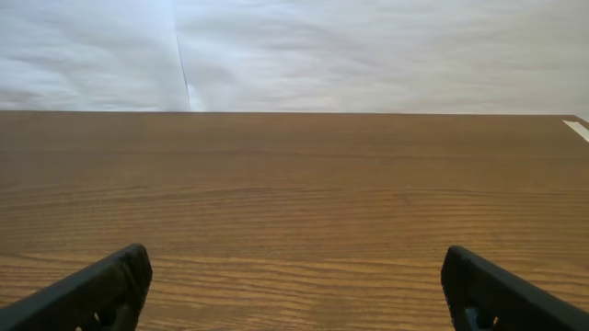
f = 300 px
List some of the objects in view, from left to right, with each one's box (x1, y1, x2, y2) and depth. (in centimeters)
- white paper sheet: [0, 0, 190, 111], 57.8 cm
- white paper sheet: [175, 0, 589, 115], 55.7 cm
- white tape strip: [563, 120, 589, 142], 56.7 cm

